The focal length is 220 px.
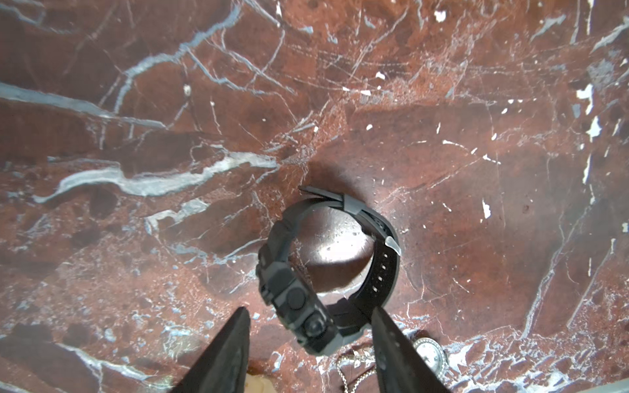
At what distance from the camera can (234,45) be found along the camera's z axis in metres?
0.11

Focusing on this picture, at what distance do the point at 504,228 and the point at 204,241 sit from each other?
19.7 cm

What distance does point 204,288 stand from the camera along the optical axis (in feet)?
0.45

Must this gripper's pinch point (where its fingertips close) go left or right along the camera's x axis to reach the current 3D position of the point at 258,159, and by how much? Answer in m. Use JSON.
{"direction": "left", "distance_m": 0.031}

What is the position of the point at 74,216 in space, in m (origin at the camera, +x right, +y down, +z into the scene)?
(-0.130, 0.011, 0.119)

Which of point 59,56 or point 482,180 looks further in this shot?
point 482,180

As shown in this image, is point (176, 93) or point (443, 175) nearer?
point (176, 93)

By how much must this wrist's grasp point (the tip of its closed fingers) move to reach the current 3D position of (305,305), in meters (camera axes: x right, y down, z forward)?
(-0.004, -0.007, -0.003)

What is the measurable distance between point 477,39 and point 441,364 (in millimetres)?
198

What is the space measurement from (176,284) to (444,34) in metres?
0.20

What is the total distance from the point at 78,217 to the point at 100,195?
1.8 cm

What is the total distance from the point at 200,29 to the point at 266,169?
70mm

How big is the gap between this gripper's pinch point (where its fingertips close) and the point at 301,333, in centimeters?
0.7

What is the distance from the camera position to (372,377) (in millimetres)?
167

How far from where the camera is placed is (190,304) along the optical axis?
138 millimetres

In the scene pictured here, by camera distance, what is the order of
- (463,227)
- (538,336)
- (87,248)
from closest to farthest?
(87,248), (463,227), (538,336)

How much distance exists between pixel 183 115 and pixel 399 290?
0.548ft

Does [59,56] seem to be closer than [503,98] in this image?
Yes

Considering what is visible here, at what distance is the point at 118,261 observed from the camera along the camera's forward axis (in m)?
0.13

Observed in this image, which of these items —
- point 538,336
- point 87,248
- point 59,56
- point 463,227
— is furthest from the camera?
point 538,336

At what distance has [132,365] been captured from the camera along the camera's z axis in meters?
0.14

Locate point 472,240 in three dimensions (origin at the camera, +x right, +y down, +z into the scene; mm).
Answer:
(109, 29, 151)

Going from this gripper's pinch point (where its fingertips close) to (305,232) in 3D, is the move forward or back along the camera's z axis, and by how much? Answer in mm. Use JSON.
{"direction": "forward", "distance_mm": 41}

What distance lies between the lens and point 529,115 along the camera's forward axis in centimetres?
13.6

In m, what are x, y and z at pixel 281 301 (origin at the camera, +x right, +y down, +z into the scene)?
(-0.013, 0.042, 0.093)

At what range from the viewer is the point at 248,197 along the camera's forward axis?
0.13 m

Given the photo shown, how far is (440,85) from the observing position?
12.6cm
